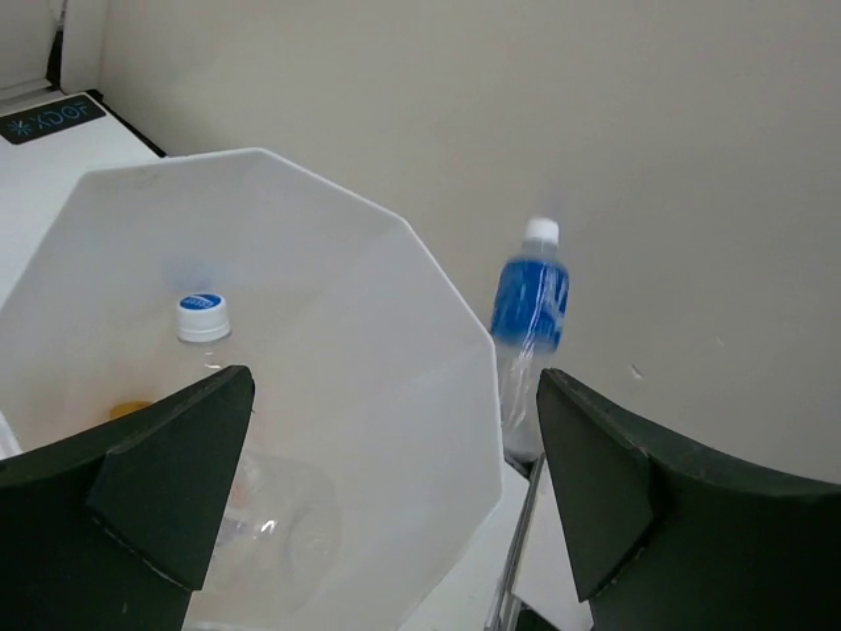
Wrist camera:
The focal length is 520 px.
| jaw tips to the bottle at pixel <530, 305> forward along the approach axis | 21.9 centimeters. |
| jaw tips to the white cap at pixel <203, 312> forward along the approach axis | 12.0 centimeters. |
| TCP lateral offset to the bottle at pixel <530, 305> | Right: 11.0 centimeters. |
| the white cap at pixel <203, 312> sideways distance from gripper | Left: 12.2 centimeters. |
